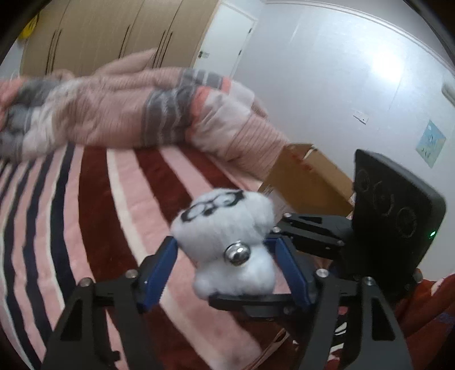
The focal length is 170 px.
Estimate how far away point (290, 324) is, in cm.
7.6
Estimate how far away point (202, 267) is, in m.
0.104
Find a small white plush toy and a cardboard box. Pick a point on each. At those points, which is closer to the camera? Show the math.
Small white plush toy: pixel (221, 231), depth ~ 9.8 cm
Cardboard box: pixel (304, 183), depth ~ 25.8 cm
Depths: 9.8 < 25.8
Closer to the camera: small white plush toy
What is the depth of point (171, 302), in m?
0.198
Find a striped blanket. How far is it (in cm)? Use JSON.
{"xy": [79, 212], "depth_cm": 22.9}
